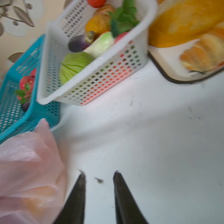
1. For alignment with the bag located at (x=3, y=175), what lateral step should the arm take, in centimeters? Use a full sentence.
The side-to-side move that centers the gripper on the bag located at (x=3, y=175) is 13.0 centimeters to the left.
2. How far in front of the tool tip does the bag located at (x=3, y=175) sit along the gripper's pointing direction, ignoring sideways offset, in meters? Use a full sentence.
Depth-wise, along the approach, the bag located at (x=3, y=175) lies in front of the fingers by 0.054 meters.
